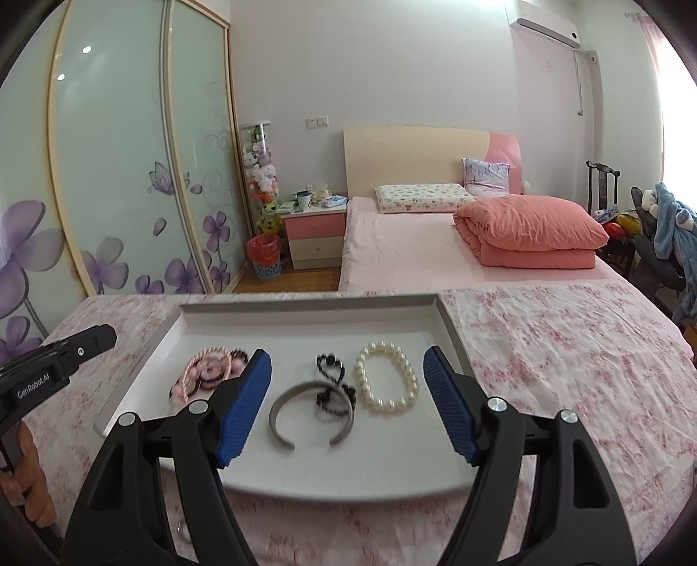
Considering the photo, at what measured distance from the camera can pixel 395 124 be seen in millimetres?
1817

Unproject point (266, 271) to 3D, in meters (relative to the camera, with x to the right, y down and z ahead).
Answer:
(-0.607, -0.086, 1.949)

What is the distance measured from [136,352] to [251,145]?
194.1 cm

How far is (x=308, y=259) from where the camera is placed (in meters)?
2.03

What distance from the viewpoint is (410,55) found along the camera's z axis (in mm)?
1503

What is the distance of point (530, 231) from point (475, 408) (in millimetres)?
1095

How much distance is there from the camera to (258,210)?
6.785ft

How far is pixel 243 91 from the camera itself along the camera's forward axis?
1.68 metres

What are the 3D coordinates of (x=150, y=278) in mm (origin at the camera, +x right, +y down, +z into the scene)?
(-982, -20, 1070)

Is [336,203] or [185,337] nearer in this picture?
[185,337]

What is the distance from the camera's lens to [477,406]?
0.07 m

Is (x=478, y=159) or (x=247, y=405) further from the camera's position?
(x=478, y=159)

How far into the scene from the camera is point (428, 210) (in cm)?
162.1

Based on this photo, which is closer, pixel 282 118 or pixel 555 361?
pixel 555 361

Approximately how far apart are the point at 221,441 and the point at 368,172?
2100mm

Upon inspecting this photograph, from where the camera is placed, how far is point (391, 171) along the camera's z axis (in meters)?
1.94

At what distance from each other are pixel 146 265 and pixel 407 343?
1.32m

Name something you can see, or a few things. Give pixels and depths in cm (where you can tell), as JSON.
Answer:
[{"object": "white tray", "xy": [305, 310], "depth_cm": 30.1}, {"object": "pink bed", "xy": [414, 244], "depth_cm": 124.8}, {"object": "white pearl bracelet", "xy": [386, 382]}, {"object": "open grey metal bangle", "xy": [312, 413]}, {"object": "pink floral cloth", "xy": [566, 349], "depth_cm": 22.2}]
